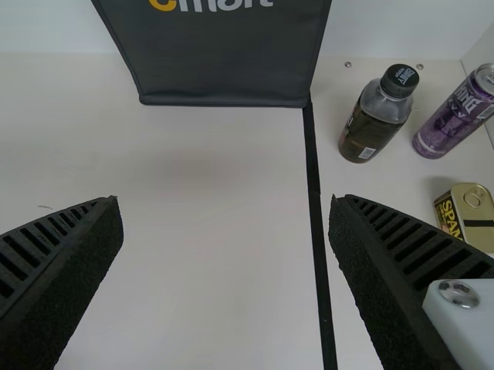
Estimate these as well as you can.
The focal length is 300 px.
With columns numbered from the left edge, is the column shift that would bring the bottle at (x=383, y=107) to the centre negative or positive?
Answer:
negative
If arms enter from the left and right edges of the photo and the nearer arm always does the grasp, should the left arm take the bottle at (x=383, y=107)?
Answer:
no
